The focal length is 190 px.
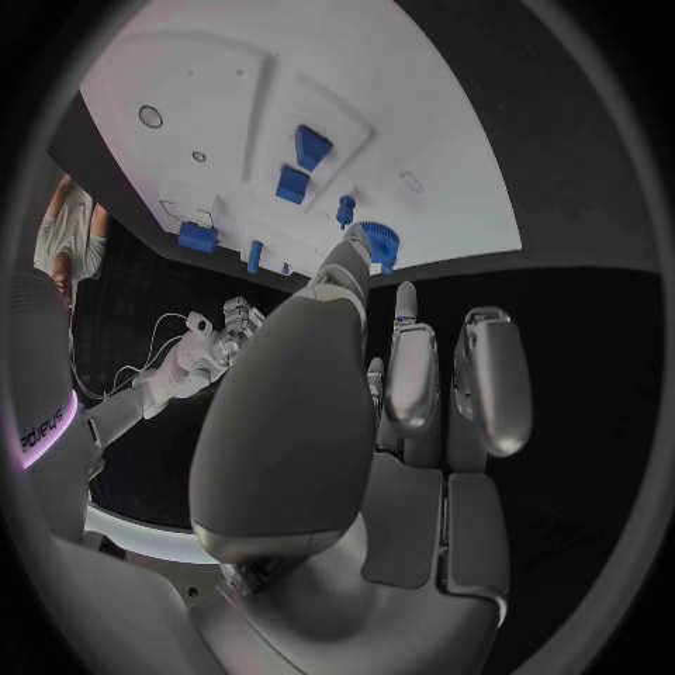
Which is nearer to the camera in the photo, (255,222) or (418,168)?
(418,168)

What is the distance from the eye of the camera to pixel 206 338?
344 mm

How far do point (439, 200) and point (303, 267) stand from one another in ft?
0.77

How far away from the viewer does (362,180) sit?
12.5cm

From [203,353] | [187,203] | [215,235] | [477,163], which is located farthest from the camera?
[203,353]

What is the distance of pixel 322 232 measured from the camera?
199 millimetres

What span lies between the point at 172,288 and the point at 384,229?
1.14 metres

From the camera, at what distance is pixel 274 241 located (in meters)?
0.24

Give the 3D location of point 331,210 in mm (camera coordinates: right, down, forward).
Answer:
(-8, -96, 163)

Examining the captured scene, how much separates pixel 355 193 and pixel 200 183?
0.512 feet

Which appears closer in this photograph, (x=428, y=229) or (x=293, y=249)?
(x=428, y=229)

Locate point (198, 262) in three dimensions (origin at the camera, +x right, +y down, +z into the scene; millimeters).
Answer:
(-428, -186, 474)

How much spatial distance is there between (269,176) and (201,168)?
0.220 ft

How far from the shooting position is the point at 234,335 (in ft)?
1.13

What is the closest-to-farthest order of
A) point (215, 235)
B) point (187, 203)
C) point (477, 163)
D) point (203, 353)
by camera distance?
point (477, 163)
point (187, 203)
point (215, 235)
point (203, 353)

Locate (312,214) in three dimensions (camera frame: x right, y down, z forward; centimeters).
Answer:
(-2.6, -9.7, 17.2)

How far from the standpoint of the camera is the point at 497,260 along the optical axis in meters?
0.15

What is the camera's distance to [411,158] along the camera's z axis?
0.10 m

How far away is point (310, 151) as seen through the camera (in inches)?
3.49

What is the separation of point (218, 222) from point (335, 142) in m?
0.21

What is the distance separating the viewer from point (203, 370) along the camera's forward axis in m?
0.35

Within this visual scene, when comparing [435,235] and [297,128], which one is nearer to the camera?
[297,128]

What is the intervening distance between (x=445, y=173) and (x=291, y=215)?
5.69 inches
